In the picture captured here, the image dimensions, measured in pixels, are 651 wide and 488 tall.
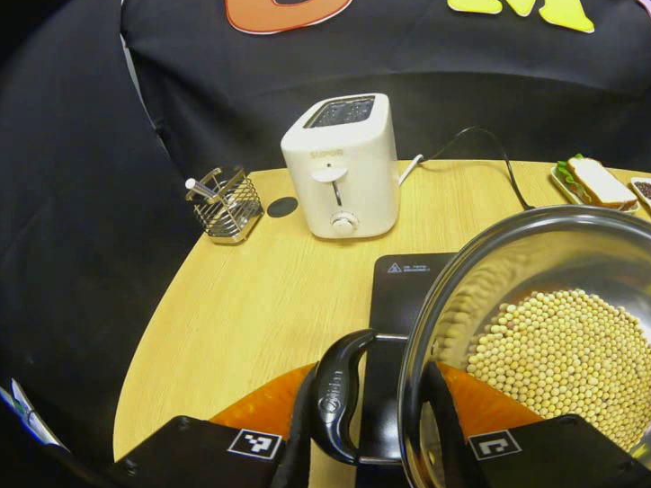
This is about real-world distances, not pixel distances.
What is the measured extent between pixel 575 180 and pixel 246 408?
52.8 centimetres

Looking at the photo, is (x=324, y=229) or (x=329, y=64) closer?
(x=324, y=229)

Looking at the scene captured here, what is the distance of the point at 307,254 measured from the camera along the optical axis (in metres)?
0.37

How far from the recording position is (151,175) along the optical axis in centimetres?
57.3

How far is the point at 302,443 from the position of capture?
0.08 metres

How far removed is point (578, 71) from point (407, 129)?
0.43m

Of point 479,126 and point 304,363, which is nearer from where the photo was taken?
point 304,363

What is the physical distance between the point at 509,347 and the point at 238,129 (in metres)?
0.64

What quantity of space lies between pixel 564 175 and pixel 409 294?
0.39 m

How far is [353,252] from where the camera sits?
356 millimetres

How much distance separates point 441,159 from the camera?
53.8 cm

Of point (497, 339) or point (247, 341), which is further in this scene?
point (247, 341)

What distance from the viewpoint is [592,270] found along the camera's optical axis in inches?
6.28

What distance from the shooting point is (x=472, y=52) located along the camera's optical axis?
374 millimetres

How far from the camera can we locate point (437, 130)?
1.678 ft

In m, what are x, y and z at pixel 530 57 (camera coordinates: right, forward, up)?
(0.369, 0.337, 0.425)

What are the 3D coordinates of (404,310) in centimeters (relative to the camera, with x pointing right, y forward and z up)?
(6.4, 22.7, -6.4)

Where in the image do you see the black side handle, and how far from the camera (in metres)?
[337, 397], 0.115 metres
